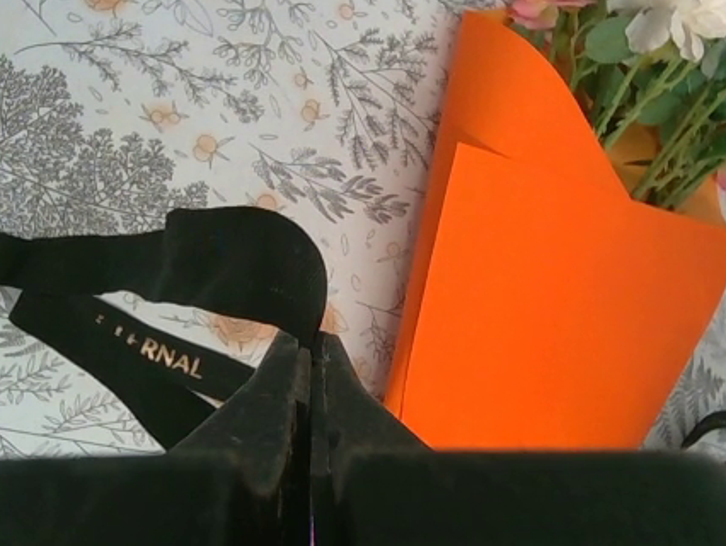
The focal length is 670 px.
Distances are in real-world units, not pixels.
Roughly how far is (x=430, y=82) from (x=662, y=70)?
158mm

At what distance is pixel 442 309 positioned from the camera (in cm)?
39.6

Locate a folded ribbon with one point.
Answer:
(193, 256)

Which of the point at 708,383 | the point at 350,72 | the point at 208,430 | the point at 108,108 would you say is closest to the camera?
the point at 208,430

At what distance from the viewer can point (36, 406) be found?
32.0 centimetres

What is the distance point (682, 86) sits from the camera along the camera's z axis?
0.488 meters

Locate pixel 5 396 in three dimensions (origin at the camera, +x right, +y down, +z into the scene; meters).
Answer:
(-0.175, 0.061, 0.313)

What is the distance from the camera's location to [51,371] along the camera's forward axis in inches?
12.74

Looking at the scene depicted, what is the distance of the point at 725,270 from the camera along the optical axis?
51.6 cm

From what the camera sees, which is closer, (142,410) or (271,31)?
(142,410)

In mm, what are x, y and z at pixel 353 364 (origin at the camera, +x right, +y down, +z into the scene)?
(-6, 56, 414)

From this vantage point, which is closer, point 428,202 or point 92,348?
point 92,348

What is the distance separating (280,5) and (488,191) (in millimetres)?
163

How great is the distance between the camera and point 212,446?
0.082m

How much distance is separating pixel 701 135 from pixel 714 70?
0.045 meters

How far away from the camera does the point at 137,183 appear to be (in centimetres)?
34.3

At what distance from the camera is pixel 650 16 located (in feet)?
1.396

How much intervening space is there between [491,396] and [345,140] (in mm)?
179
